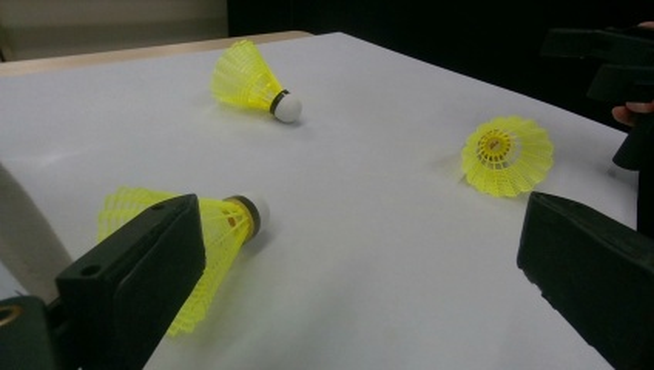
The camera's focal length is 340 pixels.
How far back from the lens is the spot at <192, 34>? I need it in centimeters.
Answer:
164.9 cm.
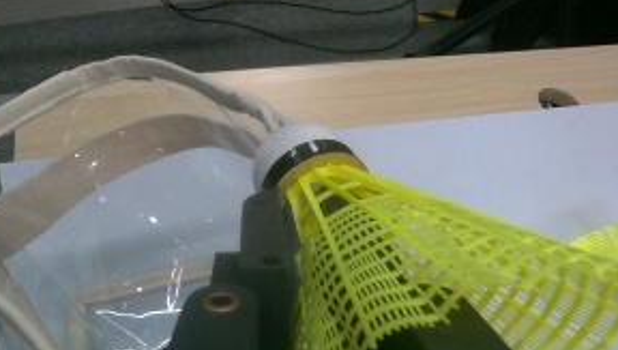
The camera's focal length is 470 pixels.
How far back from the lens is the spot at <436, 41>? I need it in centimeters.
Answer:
169.8 cm.
